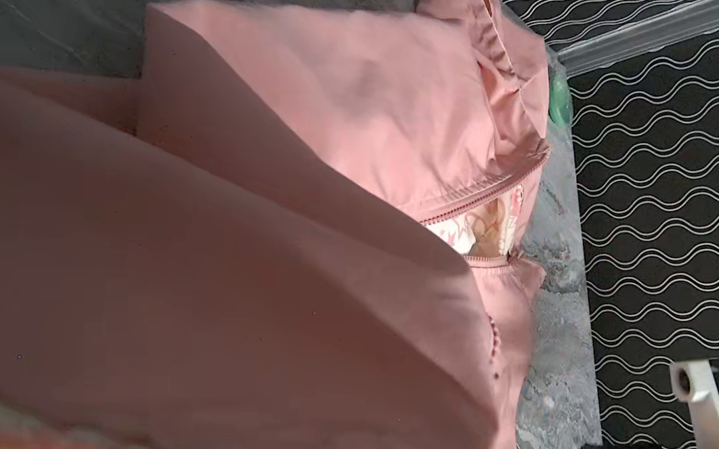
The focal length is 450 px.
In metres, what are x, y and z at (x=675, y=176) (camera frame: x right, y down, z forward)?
(0.503, -0.076, 0.641)

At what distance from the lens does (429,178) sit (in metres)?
0.307

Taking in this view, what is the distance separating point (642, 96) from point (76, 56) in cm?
75.0

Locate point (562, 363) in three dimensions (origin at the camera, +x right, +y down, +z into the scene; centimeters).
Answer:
(27.8, 17.7, 56.5)

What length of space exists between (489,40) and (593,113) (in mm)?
472

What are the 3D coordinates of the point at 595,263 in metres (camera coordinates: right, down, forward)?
(0.409, 0.062, 0.718)

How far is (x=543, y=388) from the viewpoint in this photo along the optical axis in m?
0.518

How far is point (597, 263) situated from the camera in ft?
2.347

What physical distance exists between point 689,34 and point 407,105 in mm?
633

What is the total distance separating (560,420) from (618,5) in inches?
22.16

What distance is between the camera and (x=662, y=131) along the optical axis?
659 millimetres

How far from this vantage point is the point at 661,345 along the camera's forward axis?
633 mm

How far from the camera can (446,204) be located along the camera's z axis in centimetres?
32.4

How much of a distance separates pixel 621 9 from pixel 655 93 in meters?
0.140

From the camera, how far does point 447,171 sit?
12.56 inches

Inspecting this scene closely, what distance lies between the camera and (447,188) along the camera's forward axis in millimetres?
321

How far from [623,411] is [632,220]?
0.303 m

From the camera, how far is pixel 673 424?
0.611 metres
